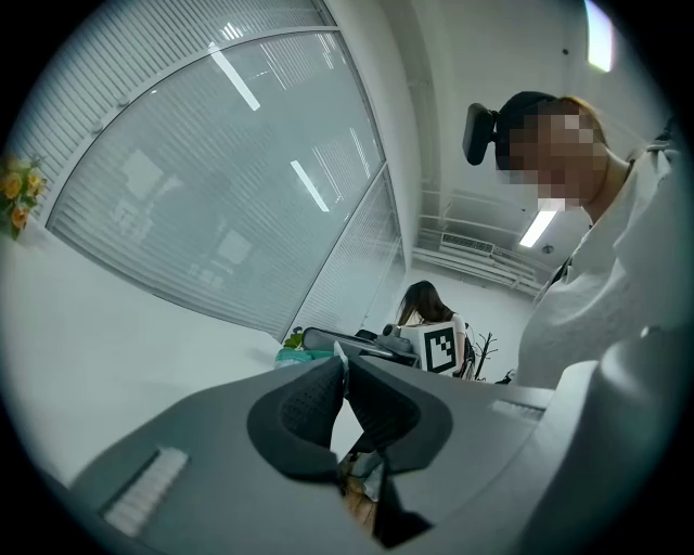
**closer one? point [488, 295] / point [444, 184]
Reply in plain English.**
Comparing point [488, 295] with point [444, 184], the nearer to the camera is point [444, 184].

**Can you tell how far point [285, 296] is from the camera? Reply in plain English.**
Point [285, 296] is at a depth of 0.81 m.

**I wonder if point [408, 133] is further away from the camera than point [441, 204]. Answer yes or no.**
no

